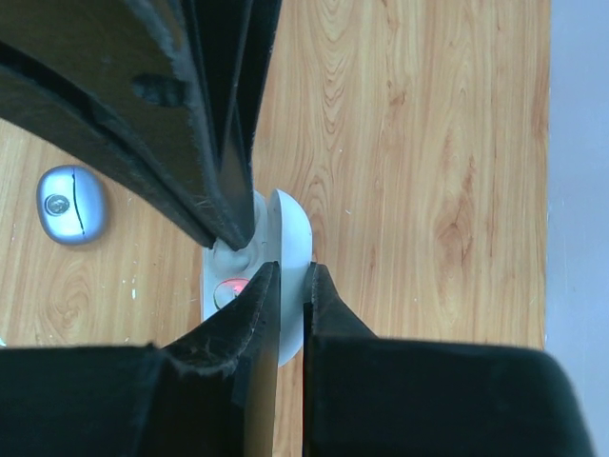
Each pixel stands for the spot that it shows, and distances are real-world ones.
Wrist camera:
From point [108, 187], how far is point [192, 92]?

about 320 millimeters

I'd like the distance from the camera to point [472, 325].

about 481 millimeters

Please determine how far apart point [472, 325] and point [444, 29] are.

about 359 millimeters

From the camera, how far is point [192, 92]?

about 63 millimeters

